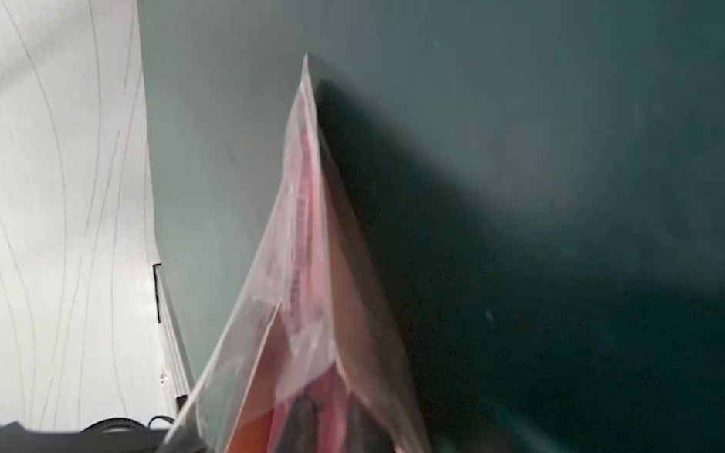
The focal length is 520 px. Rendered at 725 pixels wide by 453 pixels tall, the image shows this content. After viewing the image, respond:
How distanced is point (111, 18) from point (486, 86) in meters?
0.588

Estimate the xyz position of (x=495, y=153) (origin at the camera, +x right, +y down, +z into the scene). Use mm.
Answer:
(20, -11, 81)

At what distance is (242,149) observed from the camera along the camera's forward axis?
0.209m

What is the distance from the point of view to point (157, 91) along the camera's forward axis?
448 millimetres

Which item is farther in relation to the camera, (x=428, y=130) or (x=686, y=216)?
(x=428, y=130)

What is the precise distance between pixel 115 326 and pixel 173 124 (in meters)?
0.421

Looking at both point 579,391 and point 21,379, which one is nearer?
point 579,391

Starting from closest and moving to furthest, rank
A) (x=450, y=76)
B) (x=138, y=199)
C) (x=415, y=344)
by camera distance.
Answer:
(x=450, y=76)
(x=415, y=344)
(x=138, y=199)

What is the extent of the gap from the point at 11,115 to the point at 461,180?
2.036 ft

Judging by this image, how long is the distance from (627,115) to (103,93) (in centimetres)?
62.6

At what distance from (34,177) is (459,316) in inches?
24.86

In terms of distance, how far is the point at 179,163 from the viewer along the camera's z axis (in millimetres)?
378

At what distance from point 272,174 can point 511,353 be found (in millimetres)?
113

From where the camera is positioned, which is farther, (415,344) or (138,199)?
(138,199)

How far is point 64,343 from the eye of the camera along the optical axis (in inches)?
26.92

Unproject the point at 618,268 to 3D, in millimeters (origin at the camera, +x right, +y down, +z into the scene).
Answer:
(30, 4, 67)

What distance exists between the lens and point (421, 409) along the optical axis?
114 millimetres

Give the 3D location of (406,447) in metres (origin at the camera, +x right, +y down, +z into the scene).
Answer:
(0.008, 0.037, 0.107)

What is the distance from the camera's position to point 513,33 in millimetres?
73

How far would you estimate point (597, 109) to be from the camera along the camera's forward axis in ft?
0.210

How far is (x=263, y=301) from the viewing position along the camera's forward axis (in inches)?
4.71

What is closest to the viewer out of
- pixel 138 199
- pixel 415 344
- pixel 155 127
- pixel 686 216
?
pixel 686 216

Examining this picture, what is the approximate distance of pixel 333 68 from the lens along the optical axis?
0.401ft
